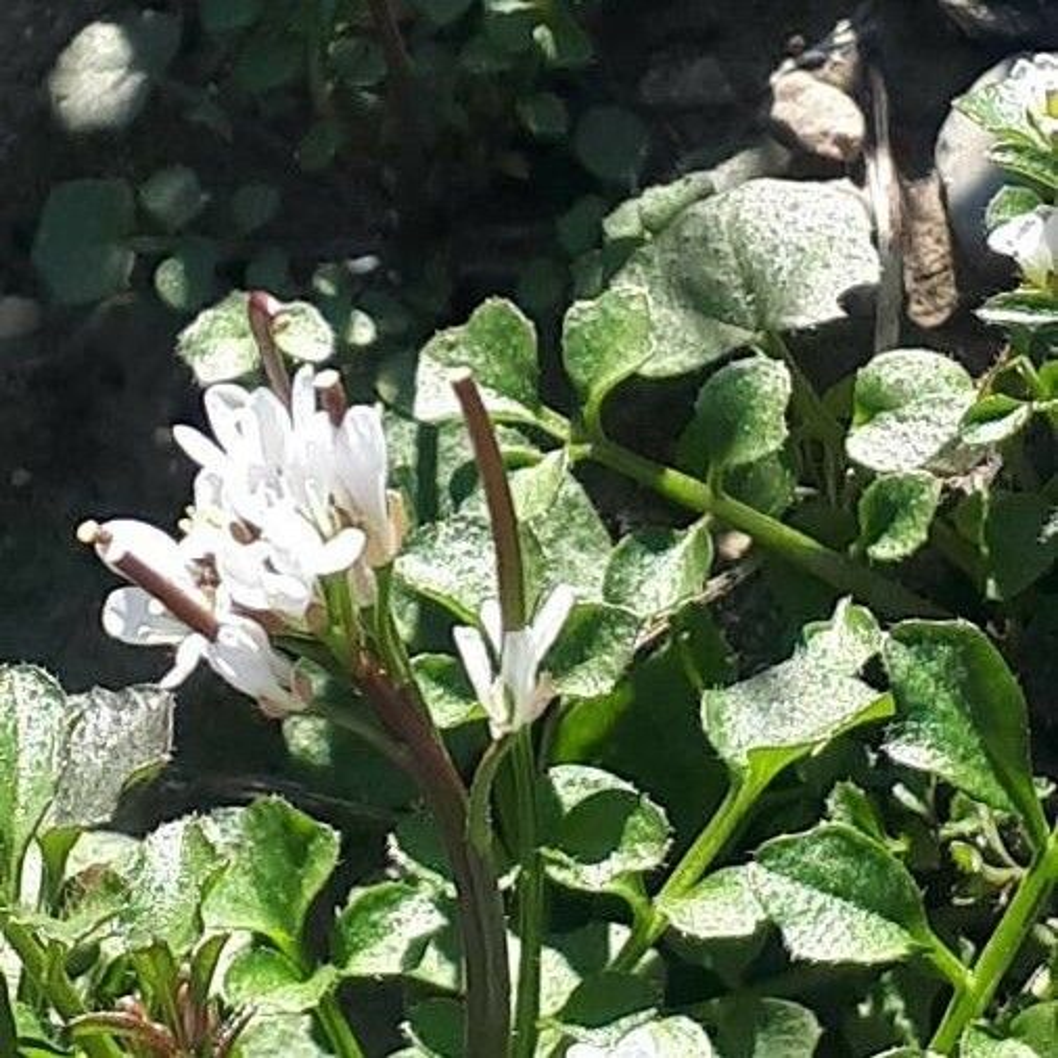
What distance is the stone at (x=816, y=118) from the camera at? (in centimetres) about 23.5 cm
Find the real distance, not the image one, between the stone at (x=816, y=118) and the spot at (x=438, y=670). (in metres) about 0.058 m
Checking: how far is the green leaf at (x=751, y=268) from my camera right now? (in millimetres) about 212 mm
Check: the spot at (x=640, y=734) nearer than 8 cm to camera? no
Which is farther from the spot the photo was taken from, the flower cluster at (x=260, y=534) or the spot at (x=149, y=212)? the spot at (x=149, y=212)
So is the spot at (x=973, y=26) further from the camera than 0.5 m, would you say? no
